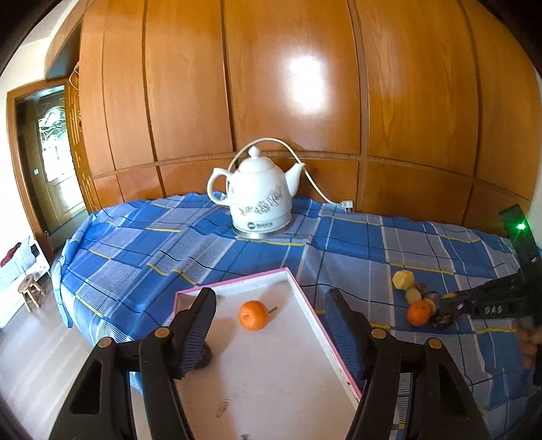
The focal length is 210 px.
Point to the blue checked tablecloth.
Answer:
(136, 244)

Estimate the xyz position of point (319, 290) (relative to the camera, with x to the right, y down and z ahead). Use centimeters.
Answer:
(7.8, 8.6, 31.0)

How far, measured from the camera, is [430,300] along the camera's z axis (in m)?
0.23

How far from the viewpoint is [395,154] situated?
0.46m

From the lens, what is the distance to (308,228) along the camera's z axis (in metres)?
0.50

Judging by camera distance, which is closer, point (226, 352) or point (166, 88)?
point (226, 352)

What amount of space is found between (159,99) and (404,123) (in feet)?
2.69

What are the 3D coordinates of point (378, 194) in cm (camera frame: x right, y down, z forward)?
(31.7, -12.0, 53.5)

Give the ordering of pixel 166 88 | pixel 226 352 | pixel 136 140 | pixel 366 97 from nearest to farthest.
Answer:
pixel 226 352 < pixel 366 97 < pixel 166 88 < pixel 136 140

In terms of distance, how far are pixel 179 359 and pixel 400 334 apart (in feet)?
0.97

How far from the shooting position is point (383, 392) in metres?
0.04

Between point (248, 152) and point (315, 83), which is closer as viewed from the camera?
point (315, 83)

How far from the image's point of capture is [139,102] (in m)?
0.60

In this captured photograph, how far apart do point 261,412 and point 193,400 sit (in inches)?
3.20

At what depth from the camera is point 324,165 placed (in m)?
0.55

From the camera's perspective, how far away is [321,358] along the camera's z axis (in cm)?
22.1

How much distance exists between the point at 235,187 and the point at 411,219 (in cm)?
51.9

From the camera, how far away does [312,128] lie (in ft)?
1.66
